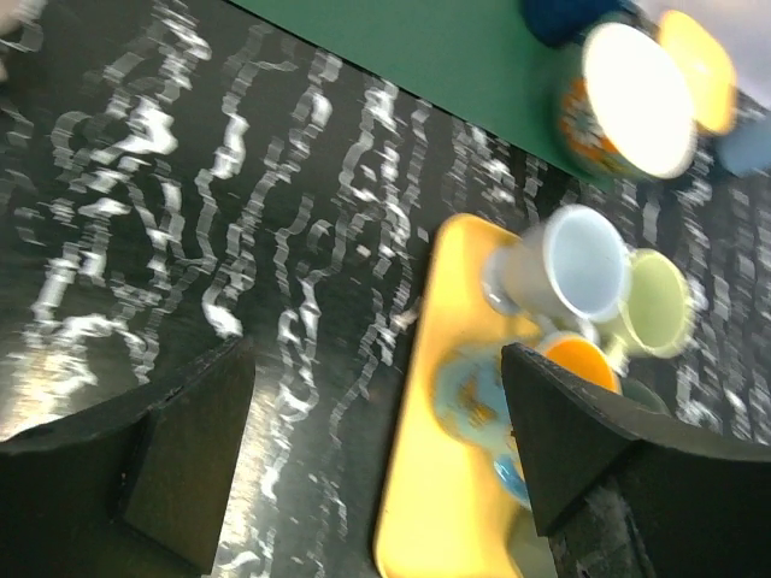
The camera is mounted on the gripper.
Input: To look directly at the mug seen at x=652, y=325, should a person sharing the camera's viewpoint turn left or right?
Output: right
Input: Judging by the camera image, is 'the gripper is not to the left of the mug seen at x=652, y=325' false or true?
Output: false
